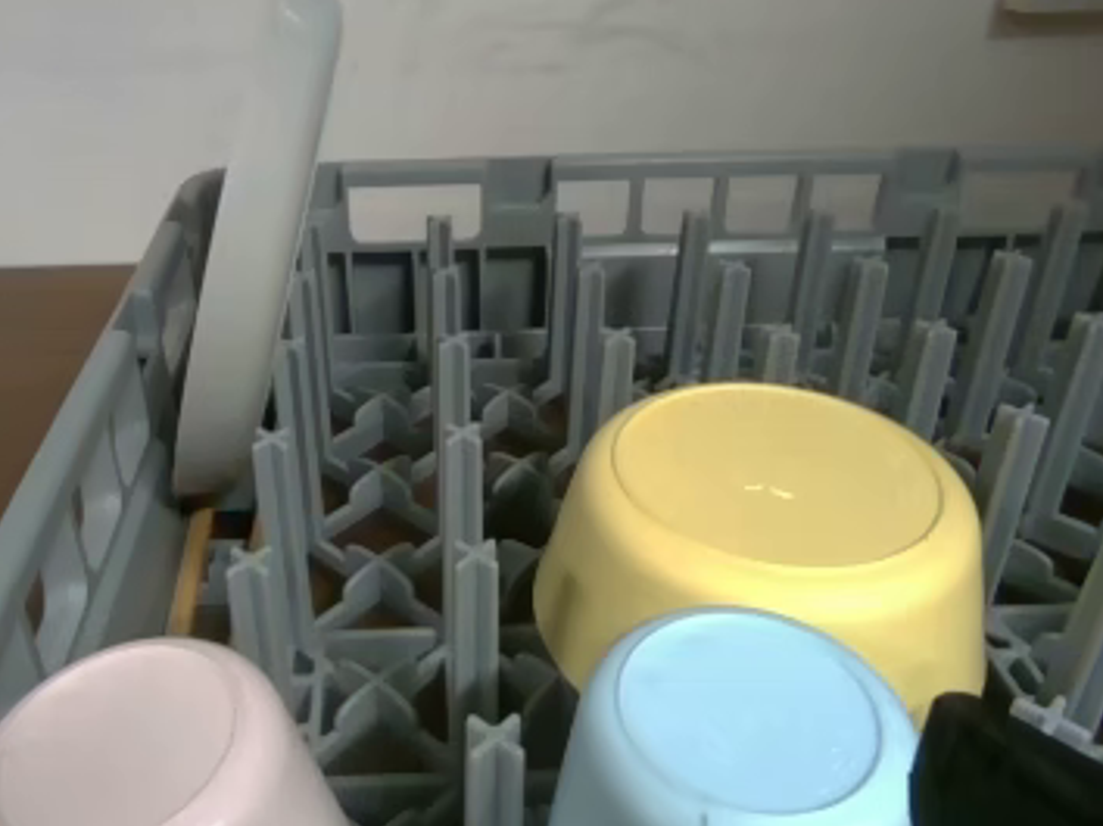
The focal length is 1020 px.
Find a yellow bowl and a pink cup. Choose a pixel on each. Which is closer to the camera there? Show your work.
Yellow bowl: pixel (761, 497), depth ≈ 24.9 cm
Pink cup: pixel (154, 821), depth ≈ 16.1 cm
Comparison: 16.1 < 24.9
Closer: pink cup
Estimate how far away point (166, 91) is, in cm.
58.7
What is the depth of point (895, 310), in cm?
47.0
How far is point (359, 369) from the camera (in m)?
0.47
